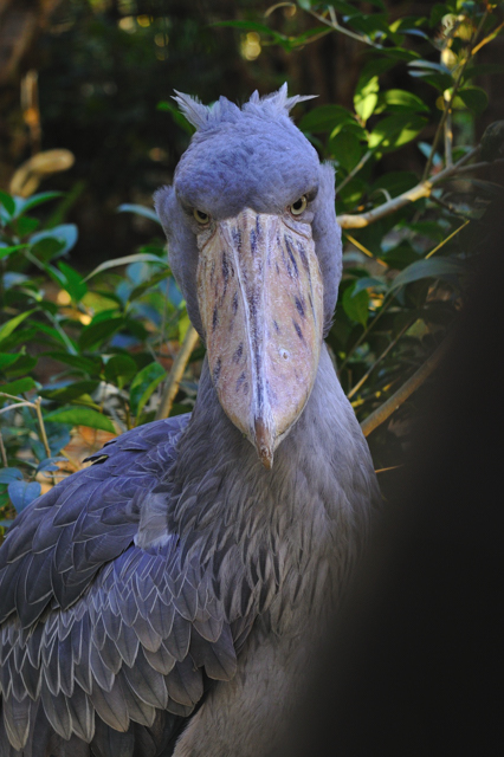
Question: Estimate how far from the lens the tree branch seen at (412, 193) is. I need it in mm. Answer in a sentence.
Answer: Relative to the camera, the tree branch seen at (412, 193) sits at a depth of 1210mm.

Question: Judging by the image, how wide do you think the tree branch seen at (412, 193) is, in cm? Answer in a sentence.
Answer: The width across the tree branch seen at (412, 193) works out to 1.3cm.

